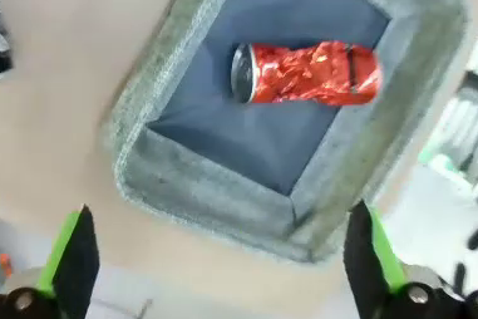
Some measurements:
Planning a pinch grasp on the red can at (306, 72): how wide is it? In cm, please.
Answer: 4.4 cm.
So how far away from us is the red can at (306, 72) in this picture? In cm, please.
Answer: 36.6 cm.
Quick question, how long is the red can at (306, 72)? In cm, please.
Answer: 13.2 cm.
